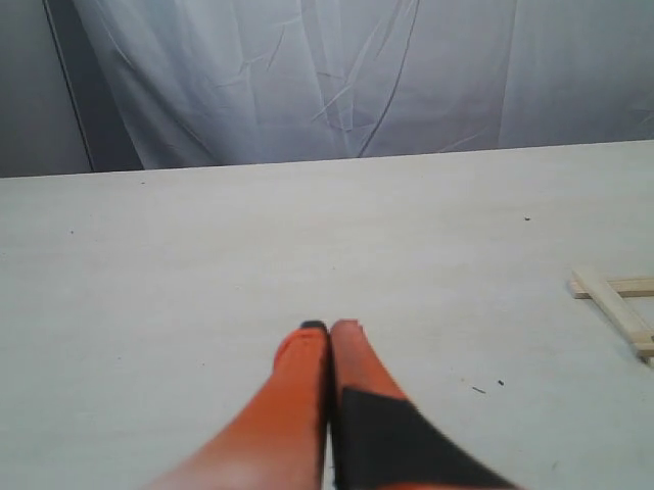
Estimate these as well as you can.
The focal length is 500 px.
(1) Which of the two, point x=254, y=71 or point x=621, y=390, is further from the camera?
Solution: point x=254, y=71
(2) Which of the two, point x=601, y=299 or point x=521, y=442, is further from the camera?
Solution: point x=601, y=299
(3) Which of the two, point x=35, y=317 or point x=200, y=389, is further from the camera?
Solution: point x=35, y=317
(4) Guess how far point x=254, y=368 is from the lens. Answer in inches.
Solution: 14.3 inches
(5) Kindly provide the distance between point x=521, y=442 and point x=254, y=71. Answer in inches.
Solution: 24.4 inches
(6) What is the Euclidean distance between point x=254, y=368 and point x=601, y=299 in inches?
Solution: 11.0 inches
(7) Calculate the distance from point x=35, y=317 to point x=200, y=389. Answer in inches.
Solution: 6.8 inches
